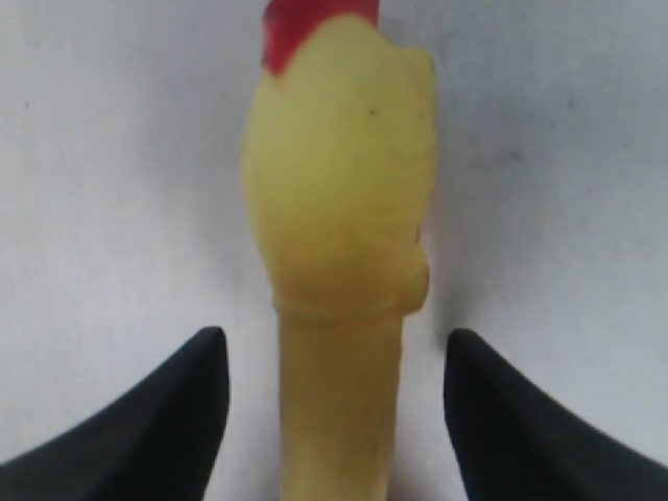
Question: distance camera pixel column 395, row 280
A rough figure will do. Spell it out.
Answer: Ninety-eight millimetres.

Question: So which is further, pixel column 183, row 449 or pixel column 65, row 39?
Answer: Pixel column 65, row 39.

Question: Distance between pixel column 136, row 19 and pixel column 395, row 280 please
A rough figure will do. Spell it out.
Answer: One hundred twelve millimetres.

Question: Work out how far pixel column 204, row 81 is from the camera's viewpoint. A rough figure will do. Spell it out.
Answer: One hundred forty-seven millimetres.

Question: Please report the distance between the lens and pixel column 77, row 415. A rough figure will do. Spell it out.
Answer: One hundred fifty-six millimetres.

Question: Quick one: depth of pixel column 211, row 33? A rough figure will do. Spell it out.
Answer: One hundred forty-six millimetres.

